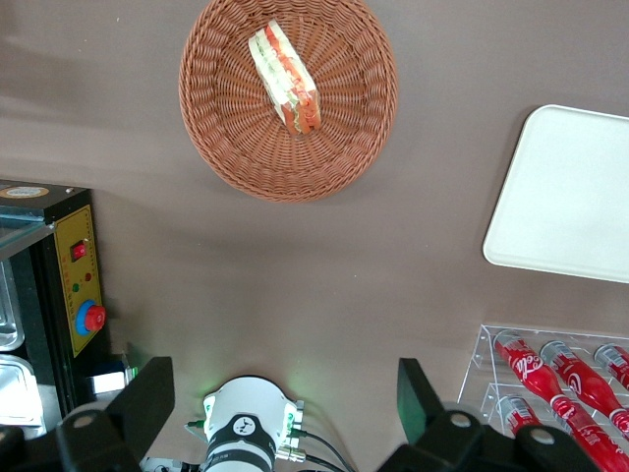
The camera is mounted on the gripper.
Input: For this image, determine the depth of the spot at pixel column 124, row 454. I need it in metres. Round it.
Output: I'd say 0.09 m.
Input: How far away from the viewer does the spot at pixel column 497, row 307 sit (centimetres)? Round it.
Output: Estimated at 70 cm.
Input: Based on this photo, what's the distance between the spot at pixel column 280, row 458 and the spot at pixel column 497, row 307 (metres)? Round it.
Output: It comes to 0.56 m.
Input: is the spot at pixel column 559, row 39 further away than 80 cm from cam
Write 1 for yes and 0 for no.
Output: 0
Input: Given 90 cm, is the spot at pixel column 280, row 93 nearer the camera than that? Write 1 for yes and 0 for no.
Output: 1
